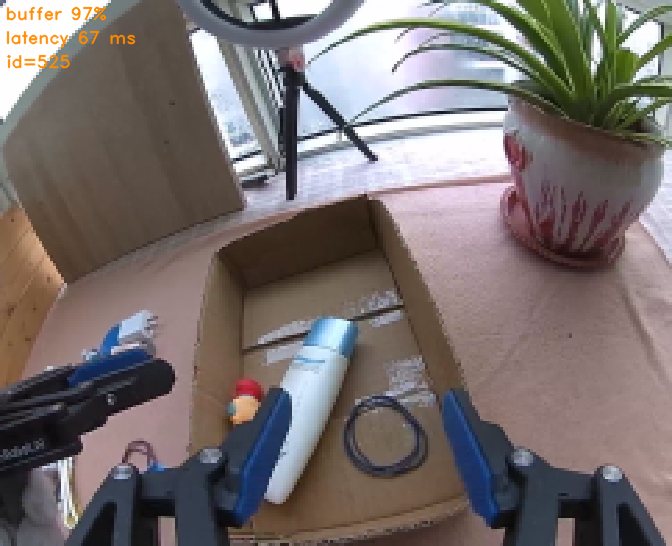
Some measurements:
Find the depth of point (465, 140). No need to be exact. Approximately 47 cm.
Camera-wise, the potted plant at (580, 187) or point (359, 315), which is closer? The potted plant at (580, 187) is closest.
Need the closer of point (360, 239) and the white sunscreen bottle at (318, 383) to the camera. The white sunscreen bottle at (318, 383) is the nearer one.
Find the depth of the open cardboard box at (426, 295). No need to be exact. Roughly 20 cm from the viewpoint.
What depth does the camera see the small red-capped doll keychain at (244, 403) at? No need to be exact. The small red-capped doll keychain at (244, 403) sits about 22 cm away.
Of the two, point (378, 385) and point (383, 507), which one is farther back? Point (378, 385) sits farther back.
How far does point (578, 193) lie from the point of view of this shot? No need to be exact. 18 cm, roughly.
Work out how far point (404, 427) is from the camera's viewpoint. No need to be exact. Roughly 19 cm from the viewpoint.
